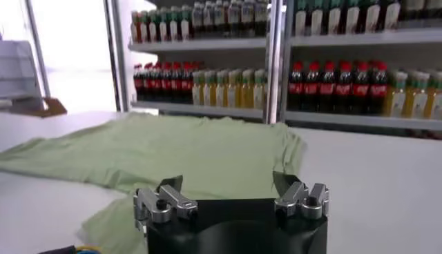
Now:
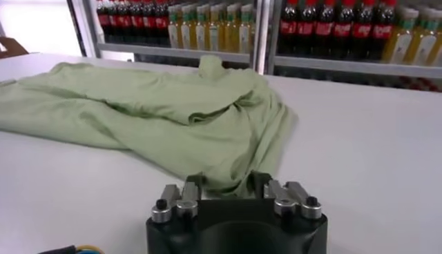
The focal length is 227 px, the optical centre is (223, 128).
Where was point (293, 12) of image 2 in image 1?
[299, 75]
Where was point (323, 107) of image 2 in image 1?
[326, 152]
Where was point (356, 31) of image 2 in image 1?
[355, 90]
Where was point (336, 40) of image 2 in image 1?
[339, 98]
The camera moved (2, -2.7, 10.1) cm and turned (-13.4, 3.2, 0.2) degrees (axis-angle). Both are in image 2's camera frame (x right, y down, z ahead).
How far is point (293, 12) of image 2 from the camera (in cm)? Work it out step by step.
Same point in image 1: (299, 75)
Lens distortion: small
Corrected for the turn = (299, 75) rotated by (13.4, -3.2, -0.2) degrees = (291, 16)
Parallax in y = 16 - 12 = 4 px, too small to triangulate
Estimated depth ≈ 92.7 cm
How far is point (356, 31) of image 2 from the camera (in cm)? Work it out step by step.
Same point in image 1: (355, 90)
Lens distortion: small
Corrected for the turn = (355, 90) rotated by (13.4, -3.2, -0.2) degrees = (347, 34)
Parallax in x = 347 - 356 = -9 px, too small to triangulate
Estimated depth ≈ 88.6 cm
